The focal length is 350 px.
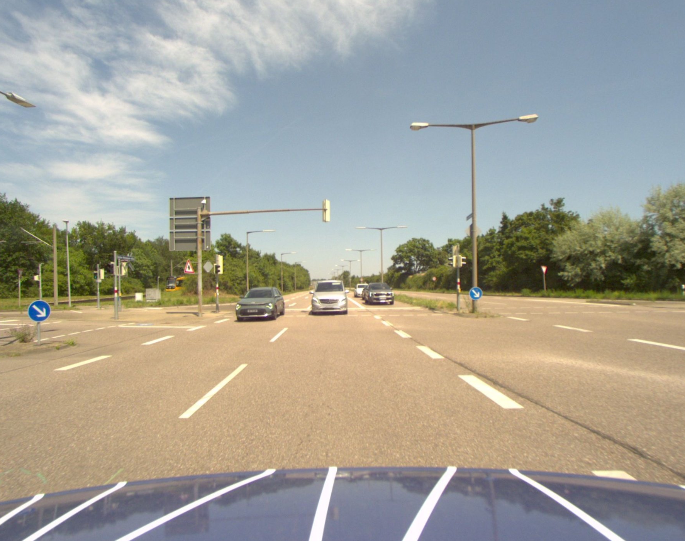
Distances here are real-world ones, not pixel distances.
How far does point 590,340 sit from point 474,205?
8938 mm

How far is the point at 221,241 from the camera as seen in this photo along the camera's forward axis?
5848 cm

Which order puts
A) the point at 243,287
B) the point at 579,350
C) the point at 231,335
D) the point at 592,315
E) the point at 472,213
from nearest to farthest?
the point at 579,350, the point at 231,335, the point at 592,315, the point at 472,213, the point at 243,287

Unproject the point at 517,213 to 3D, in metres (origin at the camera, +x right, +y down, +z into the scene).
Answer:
(23.99, -7.72, 49.69)

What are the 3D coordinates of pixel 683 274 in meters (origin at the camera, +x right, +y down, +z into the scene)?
(26.26, 0.41, 27.91)

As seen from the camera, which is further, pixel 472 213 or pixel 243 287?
pixel 243 287

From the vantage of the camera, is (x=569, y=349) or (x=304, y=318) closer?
(x=569, y=349)

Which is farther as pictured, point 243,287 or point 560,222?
point 243,287

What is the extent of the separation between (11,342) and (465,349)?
47.1ft

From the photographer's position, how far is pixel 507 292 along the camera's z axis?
122 ft

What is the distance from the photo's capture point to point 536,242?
38692 mm

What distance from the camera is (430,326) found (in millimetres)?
12748

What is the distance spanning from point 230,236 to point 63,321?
42.3 metres

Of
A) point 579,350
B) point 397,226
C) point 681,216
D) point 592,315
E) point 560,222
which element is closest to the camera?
point 579,350

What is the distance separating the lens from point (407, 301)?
28179mm

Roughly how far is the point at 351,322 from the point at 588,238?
30.4 metres

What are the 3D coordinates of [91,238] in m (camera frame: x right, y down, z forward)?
(-44.50, -5.58, 61.48)

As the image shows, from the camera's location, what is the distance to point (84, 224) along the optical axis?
205 feet

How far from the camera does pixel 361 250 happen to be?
7543cm

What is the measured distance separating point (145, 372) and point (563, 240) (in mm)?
38386

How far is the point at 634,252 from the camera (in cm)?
3150

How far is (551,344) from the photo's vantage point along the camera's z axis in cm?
871

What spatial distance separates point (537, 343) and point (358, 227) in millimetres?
38530
